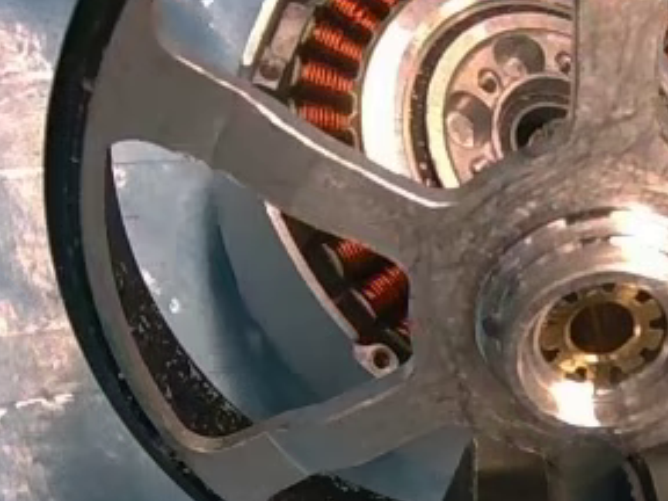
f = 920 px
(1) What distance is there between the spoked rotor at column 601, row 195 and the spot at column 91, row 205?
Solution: 0.043 m
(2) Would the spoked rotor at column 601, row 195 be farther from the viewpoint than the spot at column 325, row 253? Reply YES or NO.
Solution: NO
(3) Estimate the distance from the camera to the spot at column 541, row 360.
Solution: 0.076 m
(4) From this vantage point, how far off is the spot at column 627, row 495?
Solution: 0.074 m
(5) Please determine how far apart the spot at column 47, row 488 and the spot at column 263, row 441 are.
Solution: 0.046 m
